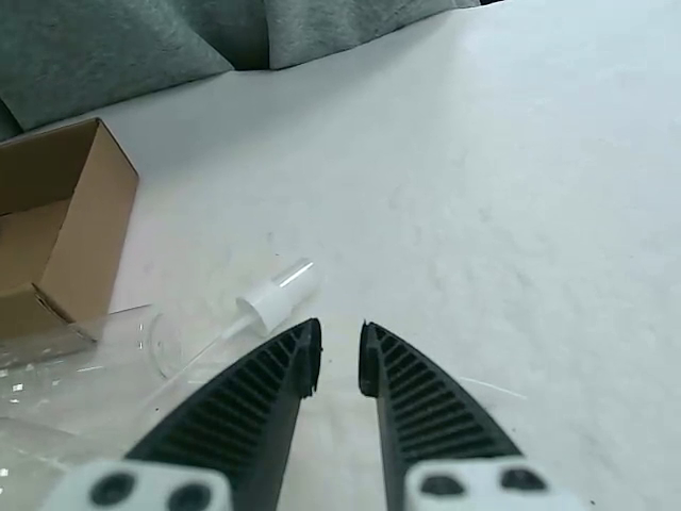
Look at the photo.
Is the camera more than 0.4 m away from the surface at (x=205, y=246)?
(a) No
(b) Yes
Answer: (a) No
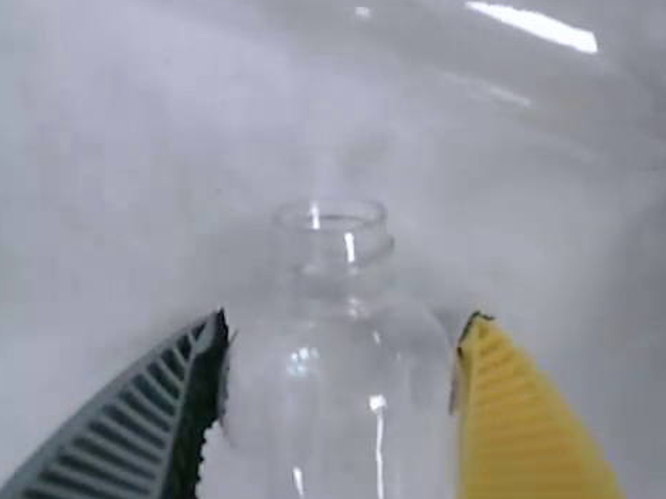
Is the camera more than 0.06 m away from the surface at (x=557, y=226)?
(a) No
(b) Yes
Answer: (b) Yes
